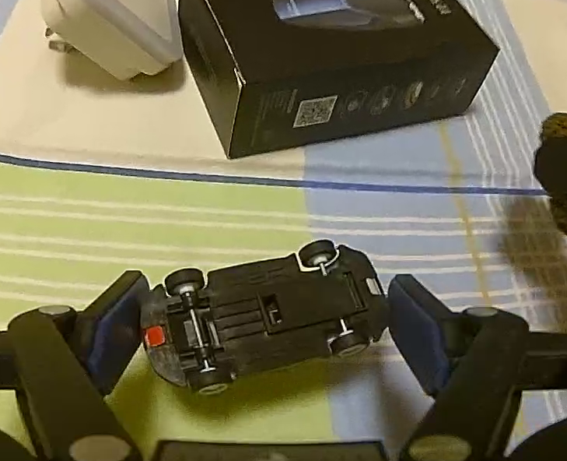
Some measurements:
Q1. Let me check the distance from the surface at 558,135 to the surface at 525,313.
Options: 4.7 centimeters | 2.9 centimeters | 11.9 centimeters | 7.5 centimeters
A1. 7.5 centimeters

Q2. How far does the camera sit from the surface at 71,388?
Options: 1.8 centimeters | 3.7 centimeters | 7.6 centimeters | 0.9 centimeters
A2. 7.6 centimeters

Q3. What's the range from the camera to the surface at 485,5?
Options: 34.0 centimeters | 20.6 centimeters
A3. 34.0 centimeters

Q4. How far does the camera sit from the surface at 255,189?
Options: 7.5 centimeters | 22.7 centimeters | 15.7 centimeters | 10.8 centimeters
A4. 22.7 centimeters

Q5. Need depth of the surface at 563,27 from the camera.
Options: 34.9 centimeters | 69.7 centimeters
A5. 34.9 centimeters

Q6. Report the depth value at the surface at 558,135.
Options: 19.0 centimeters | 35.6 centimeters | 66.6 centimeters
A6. 19.0 centimeters

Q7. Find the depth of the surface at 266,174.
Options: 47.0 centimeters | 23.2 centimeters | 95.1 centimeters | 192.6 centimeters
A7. 23.2 centimeters

